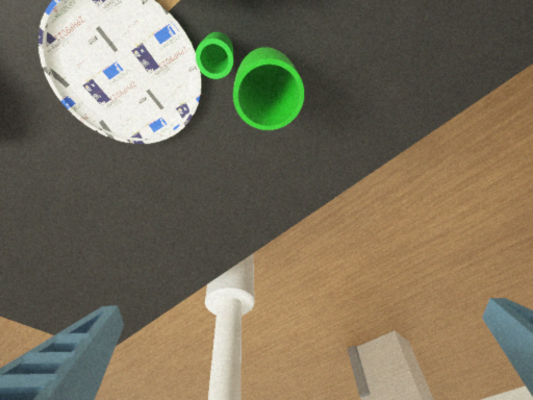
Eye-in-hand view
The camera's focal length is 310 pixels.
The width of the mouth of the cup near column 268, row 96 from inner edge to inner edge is 5 cm.
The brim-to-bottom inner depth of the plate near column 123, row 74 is 1 cm.
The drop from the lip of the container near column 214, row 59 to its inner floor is 4 cm.
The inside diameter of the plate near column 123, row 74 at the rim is 15 cm.
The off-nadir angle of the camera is 38 degrees.
